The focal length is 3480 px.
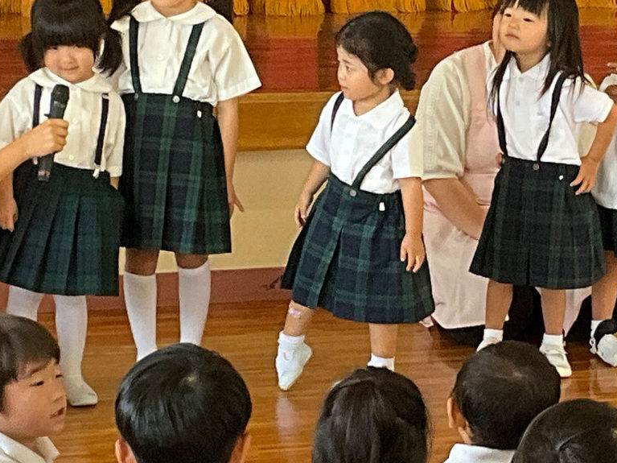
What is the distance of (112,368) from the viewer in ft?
23.1

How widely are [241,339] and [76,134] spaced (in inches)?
48.5

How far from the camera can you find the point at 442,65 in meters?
7.21

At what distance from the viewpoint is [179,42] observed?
21.6 feet

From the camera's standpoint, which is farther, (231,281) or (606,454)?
(231,281)

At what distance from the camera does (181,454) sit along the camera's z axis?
358cm

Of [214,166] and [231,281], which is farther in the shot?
[231,281]

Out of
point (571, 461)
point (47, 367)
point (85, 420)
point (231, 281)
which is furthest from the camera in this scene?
point (231, 281)

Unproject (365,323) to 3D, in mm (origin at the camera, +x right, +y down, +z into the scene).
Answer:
(117, 188, 7141)

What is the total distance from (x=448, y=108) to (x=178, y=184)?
758mm

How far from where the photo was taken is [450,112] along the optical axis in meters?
7.19

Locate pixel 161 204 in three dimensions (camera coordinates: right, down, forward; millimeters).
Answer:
(-281, -52, 6659)

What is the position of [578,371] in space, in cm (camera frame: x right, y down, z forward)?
(56, 29, 720)

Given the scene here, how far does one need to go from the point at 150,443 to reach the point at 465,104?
367 cm

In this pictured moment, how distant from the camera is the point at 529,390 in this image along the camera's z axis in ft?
14.2

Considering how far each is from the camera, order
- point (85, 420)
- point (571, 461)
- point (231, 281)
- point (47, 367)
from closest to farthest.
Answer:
point (571, 461) < point (47, 367) < point (85, 420) < point (231, 281)

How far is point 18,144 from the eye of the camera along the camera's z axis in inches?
241

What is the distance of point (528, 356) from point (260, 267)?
3.63m

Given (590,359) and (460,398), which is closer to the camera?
(460,398)

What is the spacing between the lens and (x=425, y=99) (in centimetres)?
720

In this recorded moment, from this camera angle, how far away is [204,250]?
6.77 m

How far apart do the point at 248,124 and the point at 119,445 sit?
13.5 feet

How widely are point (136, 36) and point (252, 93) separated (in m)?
1.25
